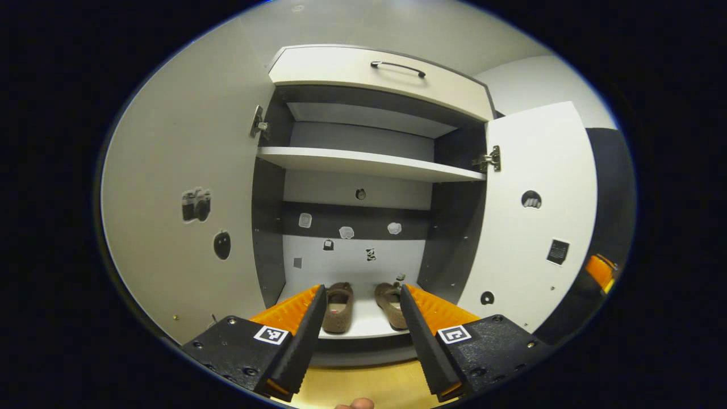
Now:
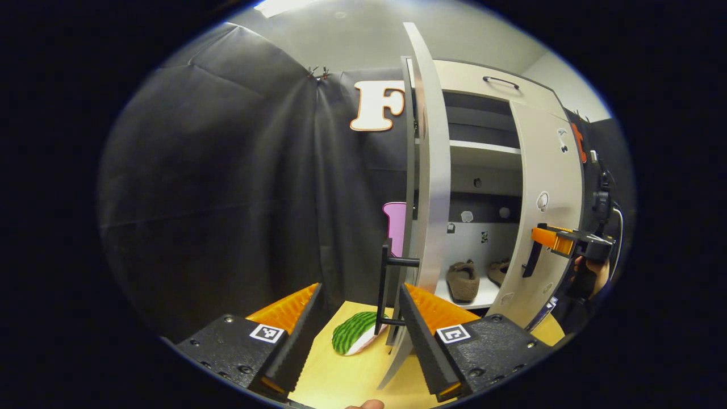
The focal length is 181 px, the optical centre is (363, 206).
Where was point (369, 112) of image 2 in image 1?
hidden
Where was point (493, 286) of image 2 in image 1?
[379, 311]
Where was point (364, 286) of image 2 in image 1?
hidden
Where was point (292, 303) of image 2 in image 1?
on the gripper
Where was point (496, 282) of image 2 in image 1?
[383, 306]
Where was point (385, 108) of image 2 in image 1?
hidden
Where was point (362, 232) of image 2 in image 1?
hidden
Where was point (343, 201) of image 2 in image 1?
hidden
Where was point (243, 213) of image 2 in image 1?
out of view
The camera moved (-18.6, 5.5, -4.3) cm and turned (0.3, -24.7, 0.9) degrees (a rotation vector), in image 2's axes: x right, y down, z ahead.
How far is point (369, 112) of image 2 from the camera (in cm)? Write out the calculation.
In image 1: hidden, so can't triangulate
Depth ~ 67.6 cm
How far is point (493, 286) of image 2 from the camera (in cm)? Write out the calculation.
In image 1: (379, 311)
Lens distortion: too large to triangulate
Depth ~ 42.0 cm
